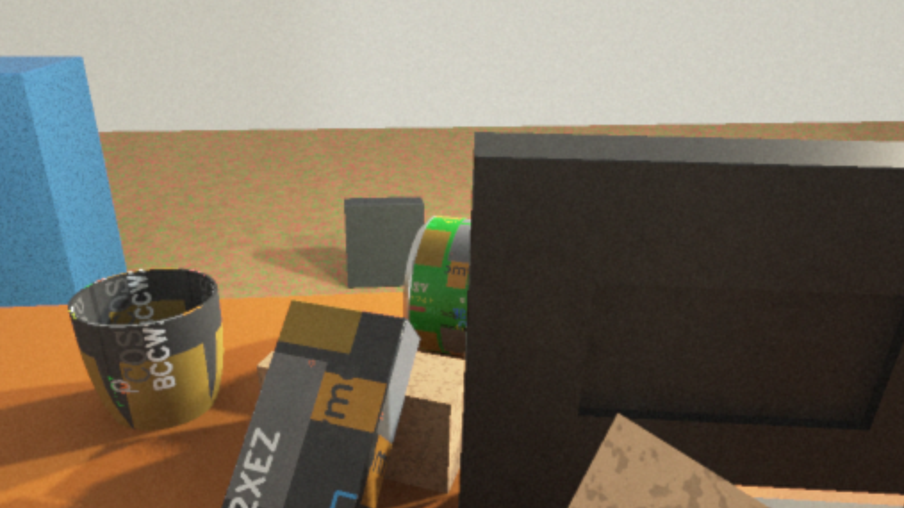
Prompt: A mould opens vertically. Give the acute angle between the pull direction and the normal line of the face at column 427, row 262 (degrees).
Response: 50

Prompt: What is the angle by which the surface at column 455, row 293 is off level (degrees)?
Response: 71

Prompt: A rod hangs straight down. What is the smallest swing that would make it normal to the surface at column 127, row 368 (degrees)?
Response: 87

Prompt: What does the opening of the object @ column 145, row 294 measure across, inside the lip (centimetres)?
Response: 6.1

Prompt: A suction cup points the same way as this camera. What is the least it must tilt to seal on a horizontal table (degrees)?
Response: 69

